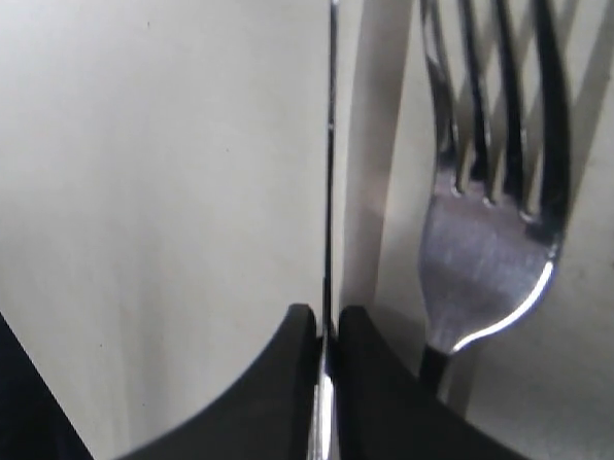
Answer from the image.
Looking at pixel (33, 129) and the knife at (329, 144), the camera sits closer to the knife at (329, 144).
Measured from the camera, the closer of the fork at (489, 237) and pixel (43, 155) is the fork at (489, 237).
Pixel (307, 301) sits one hundred forty millimetres from the camera.
